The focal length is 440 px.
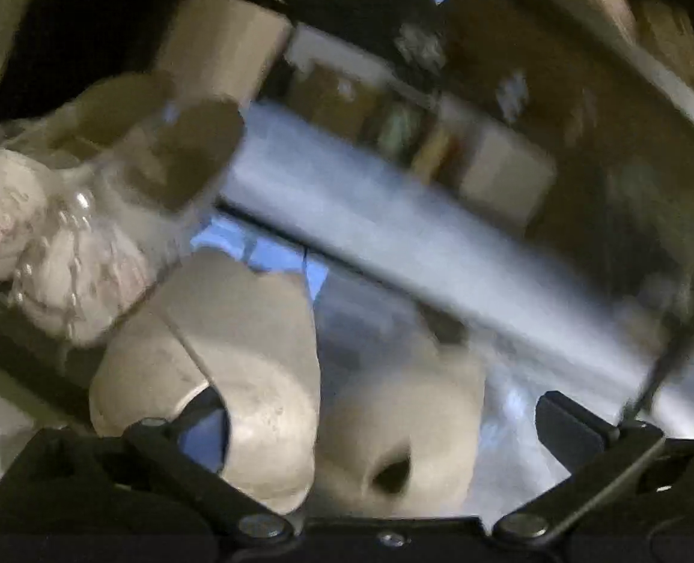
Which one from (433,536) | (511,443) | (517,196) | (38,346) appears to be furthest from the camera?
(517,196)

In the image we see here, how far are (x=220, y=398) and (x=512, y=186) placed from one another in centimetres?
251.5

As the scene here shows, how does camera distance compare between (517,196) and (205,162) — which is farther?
(517,196)

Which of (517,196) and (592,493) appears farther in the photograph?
(517,196)

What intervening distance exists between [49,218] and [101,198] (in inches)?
1.31

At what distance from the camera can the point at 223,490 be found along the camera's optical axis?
6.6cm

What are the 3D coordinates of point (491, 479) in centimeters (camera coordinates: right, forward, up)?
(11.1, 31.8, -15.7)

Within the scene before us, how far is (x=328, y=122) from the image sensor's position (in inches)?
96.38

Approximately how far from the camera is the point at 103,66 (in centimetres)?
36.5

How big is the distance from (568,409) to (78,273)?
0.213 meters

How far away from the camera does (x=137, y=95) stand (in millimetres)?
282

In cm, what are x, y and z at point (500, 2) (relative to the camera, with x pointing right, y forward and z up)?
(5.2, 13.1, 10.0)

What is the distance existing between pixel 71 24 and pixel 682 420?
1.255 meters

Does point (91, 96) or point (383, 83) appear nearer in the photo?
point (91, 96)

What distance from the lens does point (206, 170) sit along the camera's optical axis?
301 mm

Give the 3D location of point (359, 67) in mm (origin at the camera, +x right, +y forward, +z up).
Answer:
(53, 2477, 1280)

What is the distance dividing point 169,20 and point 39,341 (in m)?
0.392

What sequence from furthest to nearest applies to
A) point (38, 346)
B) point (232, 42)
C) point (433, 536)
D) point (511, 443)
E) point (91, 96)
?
point (232, 42) > point (511, 443) > point (91, 96) > point (38, 346) > point (433, 536)

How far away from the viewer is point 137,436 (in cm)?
8.1

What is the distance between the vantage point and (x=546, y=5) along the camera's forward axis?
0.115 m

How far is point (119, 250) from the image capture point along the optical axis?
0.218 metres

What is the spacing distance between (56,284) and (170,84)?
0.631ft

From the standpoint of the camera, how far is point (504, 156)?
2329 millimetres
